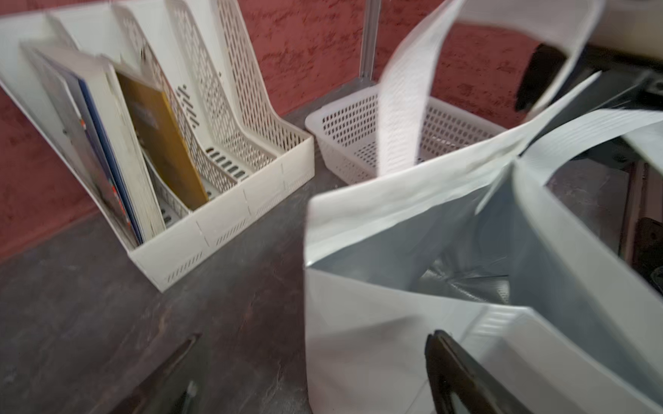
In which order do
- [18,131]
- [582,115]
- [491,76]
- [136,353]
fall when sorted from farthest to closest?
1. [491,76]
2. [18,131]
3. [136,353]
4. [582,115]

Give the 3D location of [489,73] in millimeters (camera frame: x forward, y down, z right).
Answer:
(690, -331, 414)

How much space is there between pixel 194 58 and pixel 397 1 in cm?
61.7

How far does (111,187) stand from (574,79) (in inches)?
18.68

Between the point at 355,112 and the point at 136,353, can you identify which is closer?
the point at 136,353

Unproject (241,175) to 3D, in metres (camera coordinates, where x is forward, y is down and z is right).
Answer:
(0.520, -0.063, -0.190)

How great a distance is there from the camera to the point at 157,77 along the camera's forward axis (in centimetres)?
27.7

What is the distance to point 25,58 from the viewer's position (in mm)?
306

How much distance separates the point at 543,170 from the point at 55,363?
1.742 feet

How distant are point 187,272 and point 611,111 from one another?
0.47m

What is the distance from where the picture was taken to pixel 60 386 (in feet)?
0.92

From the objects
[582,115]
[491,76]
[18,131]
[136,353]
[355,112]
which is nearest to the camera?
[582,115]

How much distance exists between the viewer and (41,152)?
376 millimetres

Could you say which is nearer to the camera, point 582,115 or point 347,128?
point 582,115

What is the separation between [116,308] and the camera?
33.8 centimetres

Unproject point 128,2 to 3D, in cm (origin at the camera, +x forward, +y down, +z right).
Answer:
(36.4, -29.4, -31.1)

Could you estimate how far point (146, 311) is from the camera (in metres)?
0.34

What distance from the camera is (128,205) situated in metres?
0.34

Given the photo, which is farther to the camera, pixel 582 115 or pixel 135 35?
pixel 135 35

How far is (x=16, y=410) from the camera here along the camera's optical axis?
0.26 m

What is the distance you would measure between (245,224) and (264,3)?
1.484ft

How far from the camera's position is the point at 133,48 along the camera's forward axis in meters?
0.37

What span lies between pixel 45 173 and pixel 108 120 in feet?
0.81
